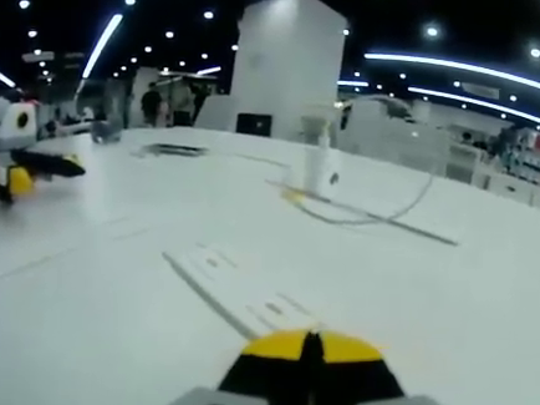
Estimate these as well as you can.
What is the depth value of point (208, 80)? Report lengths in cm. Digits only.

506.0

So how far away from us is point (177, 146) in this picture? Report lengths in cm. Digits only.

69.9

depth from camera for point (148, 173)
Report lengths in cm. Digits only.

42.3

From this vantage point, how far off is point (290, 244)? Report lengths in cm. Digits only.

22.5

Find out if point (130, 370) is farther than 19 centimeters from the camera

nope

